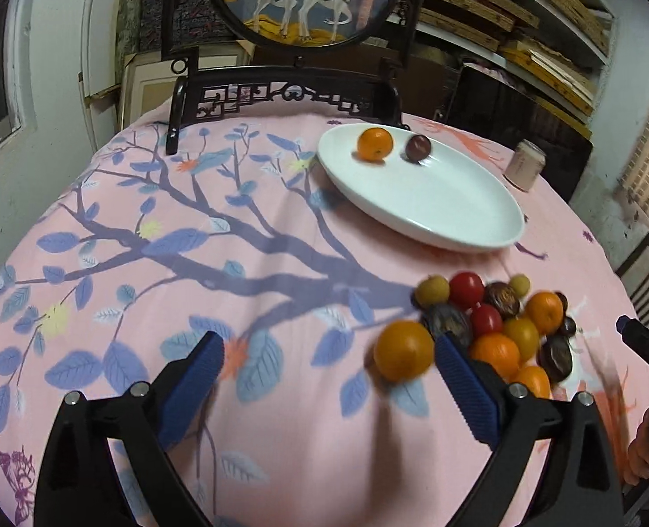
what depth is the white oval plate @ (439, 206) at 29 cm
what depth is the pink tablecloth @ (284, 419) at 13 cm
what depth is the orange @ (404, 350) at 14 cm
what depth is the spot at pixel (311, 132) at 37 cm
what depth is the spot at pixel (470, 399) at 8 cm
